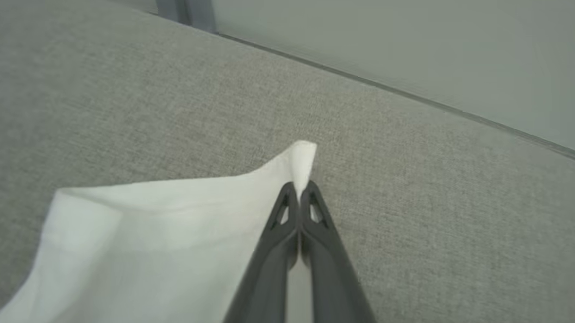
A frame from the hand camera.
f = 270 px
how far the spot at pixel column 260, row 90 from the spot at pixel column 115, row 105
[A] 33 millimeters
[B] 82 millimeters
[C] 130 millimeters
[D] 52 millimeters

[B] 82 millimeters

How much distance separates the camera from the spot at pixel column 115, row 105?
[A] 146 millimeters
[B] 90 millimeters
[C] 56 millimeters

[A] 146 millimeters

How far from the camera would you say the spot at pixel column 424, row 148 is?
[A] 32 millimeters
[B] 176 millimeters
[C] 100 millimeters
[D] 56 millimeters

[B] 176 millimeters

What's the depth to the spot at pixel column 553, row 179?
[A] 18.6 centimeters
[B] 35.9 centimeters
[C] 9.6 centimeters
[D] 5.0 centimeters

[A] 18.6 centimeters

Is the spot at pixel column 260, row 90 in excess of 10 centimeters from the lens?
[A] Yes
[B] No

[A] Yes

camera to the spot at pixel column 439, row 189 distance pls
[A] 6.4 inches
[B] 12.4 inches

[A] 6.4 inches

